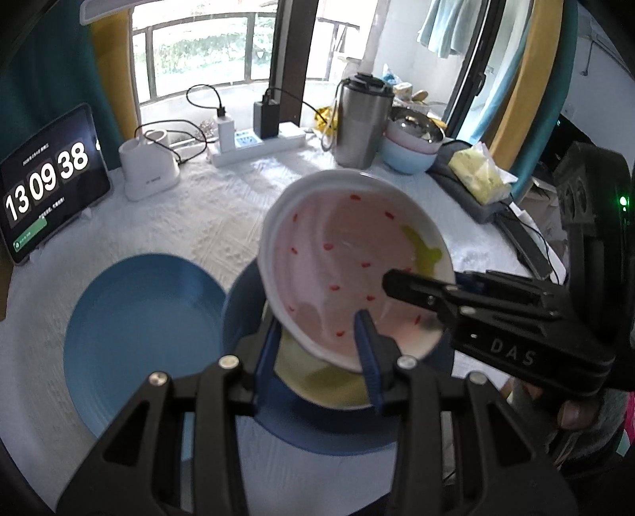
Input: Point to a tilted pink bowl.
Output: (349, 262)
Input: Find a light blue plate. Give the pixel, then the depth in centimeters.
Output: (138, 333), 18.0cm
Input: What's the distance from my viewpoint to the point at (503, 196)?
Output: 36.1cm
